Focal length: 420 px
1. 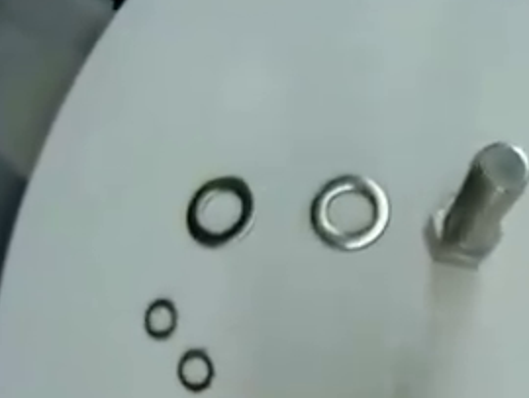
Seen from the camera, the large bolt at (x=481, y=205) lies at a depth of 12.2 cm.
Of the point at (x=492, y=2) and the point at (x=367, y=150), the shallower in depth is the point at (x=367, y=150).
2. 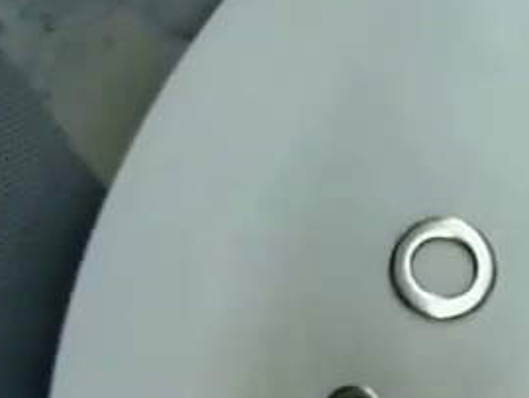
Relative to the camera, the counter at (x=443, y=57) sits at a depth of 16.9 cm.
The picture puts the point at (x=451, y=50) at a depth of 17.1 cm.
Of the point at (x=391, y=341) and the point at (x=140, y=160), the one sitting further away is the point at (x=140, y=160).
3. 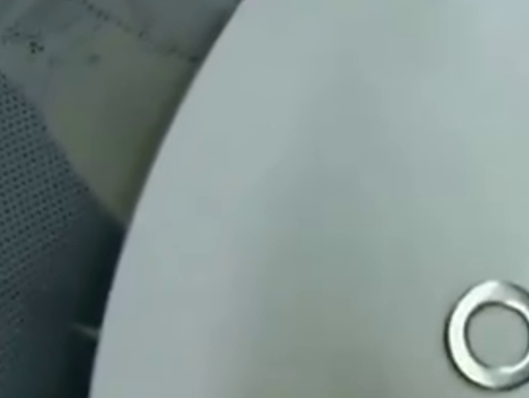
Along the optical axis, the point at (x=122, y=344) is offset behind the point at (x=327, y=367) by 3.0 cm.
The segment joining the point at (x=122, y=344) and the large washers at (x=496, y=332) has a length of 13.7 cm.
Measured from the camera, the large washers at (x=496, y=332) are 10.9 cm away.
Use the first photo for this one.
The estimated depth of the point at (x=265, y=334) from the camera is 17.0 cm.
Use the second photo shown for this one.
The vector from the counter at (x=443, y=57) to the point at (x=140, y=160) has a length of 14.4 cm.
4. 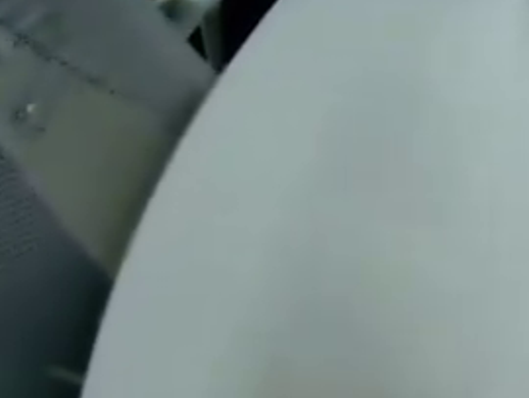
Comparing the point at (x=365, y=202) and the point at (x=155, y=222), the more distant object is the point at (x=155, y=222).
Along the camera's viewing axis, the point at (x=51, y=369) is 18.5 cm out.
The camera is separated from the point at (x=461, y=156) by 17.5 cm.
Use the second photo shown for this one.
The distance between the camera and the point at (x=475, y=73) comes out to 16.1 cm.
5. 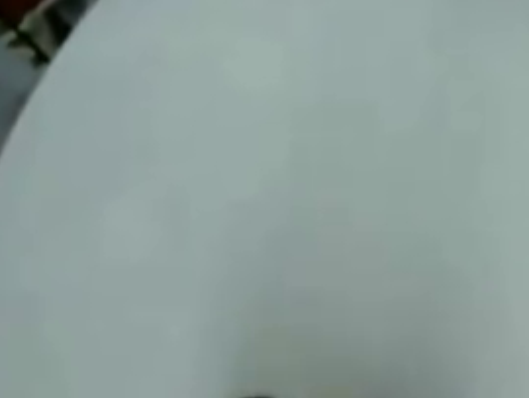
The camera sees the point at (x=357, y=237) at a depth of 15.0 cm.
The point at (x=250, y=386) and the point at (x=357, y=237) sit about 6.6 cm from each other.
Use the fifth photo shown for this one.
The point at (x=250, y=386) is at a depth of 13.4 cm.
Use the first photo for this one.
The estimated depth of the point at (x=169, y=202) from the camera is 20.9 cm.
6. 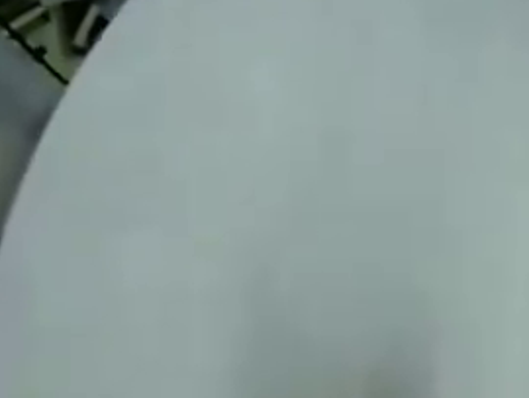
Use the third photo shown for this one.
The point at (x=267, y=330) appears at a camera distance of 13.4 cm.
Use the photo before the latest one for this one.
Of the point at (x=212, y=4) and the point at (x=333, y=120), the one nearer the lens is the point at (x=333, y=120).
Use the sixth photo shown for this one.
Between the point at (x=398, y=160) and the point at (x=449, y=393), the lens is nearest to the point at (x=449, y=393).
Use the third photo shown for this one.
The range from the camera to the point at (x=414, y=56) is 17.4 cm.
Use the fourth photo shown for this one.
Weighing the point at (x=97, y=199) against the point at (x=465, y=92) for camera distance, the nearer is the point at (x=465, y=92).
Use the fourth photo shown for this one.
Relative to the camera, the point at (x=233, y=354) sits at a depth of 15.3 cm.
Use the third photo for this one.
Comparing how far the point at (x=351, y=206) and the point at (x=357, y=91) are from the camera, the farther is the point at (x=357, y=91).
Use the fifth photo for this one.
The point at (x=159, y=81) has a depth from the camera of 21.5 cm.
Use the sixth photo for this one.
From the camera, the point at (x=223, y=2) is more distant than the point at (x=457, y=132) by 8.6 cm.
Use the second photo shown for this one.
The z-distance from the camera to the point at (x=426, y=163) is 14.5 cm.
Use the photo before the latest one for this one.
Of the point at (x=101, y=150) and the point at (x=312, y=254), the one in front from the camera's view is the point at (x=312, y=254).
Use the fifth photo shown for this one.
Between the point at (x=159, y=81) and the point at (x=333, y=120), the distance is 10.0 cm.
